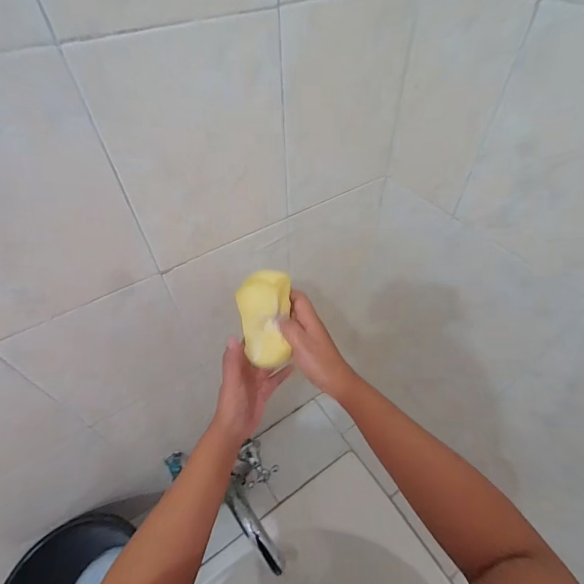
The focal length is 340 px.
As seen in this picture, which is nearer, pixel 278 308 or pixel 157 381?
pixel 278 308

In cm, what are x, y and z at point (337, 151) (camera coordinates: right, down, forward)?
(6.5, -20.3, 49.6)

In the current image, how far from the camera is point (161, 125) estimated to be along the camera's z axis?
0.344 metres

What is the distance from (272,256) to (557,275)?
1.255 ft

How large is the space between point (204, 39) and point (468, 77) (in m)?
0.307

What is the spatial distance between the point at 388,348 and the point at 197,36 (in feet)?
1.995

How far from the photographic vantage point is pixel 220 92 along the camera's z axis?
35.3 cm

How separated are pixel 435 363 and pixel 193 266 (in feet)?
1.588

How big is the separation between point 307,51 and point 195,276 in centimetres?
30.9

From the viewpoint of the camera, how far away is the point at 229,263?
50.7 centimetres

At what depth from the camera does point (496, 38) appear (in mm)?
368

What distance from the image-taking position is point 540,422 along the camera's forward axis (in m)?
0.545

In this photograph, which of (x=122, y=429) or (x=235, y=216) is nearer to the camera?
(x=235, y=216)

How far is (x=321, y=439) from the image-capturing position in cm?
102.8

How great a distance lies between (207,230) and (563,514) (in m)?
0.731

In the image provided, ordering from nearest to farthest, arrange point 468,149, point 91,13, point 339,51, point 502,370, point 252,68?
point 91,13 < point 252,68 < point 339,51 < point 468,149 < point 502,370

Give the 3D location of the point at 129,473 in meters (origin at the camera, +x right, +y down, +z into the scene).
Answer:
(-0.320, 0.359, 0.677)

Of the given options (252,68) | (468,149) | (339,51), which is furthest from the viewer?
(468,149)

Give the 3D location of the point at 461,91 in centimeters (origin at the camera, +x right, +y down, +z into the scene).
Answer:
(20.9, -24.7, 42.4)

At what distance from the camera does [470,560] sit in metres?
0.332

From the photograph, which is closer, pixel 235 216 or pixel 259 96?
pixel 259 96

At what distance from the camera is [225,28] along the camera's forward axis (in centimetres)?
31.7

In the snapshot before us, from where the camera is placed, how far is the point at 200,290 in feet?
1.683
